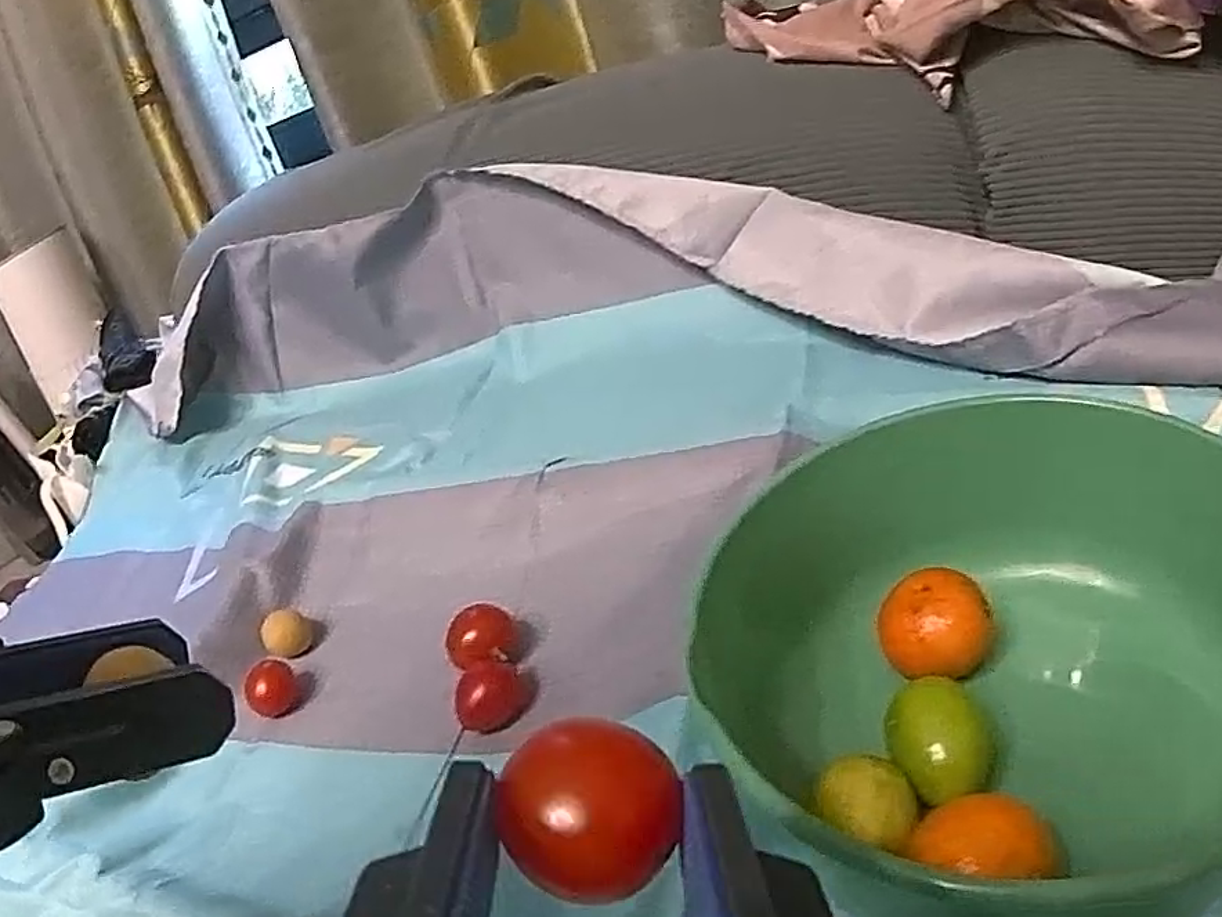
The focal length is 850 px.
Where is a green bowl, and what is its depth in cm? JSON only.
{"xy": [1171, 679], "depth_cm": 24.8}
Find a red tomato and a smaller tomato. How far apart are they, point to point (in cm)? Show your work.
Red tomato: pixel (588, 793), depth ≈ 11.3 cm
Smaller tomato: pixel (273, 686), depth ≈ 38.5 cm
Gap in the image plane ≈ 15.5 cm
Depth gap = 38.5 - 11.3 = 27.2 cm
Total distance = sqrt(gap in the image plane^2 + depth gap^2) = sqrt(15.5^2 + 27.2^2) = 31.3 cm
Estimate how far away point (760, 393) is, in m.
0.496
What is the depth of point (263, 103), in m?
1.085
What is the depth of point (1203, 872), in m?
0.134
